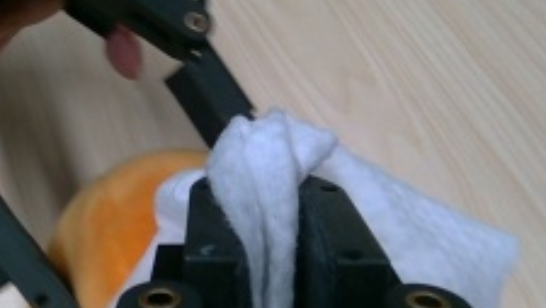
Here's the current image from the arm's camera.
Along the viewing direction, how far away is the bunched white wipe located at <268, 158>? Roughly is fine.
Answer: about 3 in
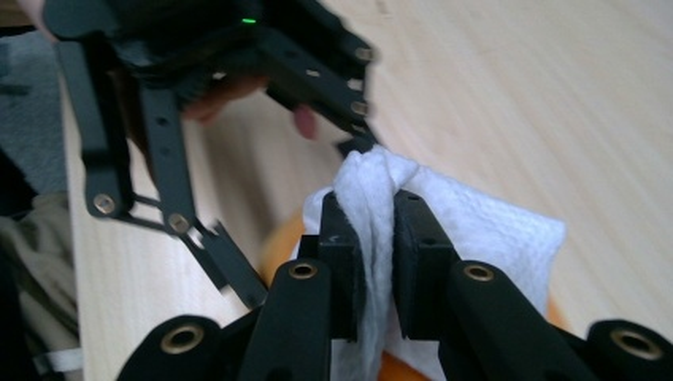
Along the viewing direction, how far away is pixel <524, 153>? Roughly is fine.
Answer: about 10 in
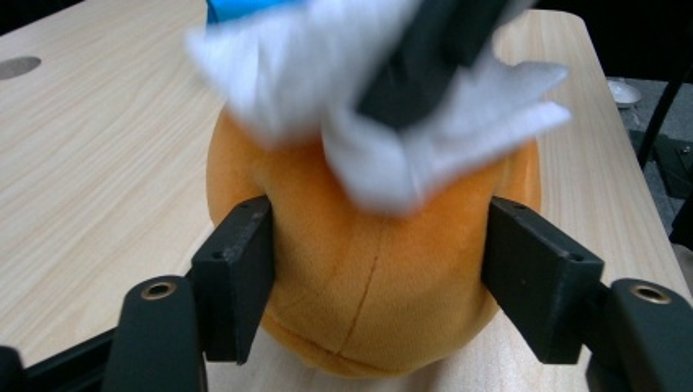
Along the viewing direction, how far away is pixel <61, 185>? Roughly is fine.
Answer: about 9 in
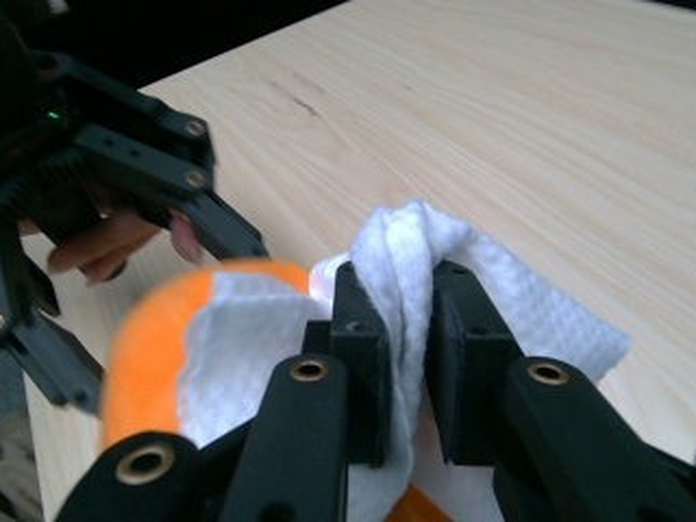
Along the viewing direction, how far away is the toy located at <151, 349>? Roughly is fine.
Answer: about 5 in
